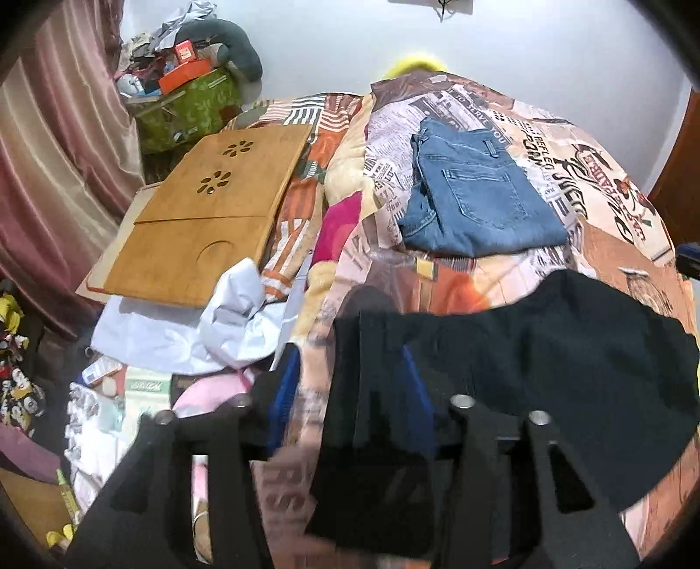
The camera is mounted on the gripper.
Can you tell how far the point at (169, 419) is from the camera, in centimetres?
5.9

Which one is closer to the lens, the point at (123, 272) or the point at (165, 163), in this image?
point at (123, 272)

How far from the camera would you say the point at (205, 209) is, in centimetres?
42.1

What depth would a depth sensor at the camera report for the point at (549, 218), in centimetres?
30.2

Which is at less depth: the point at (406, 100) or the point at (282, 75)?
point at (406, 100)

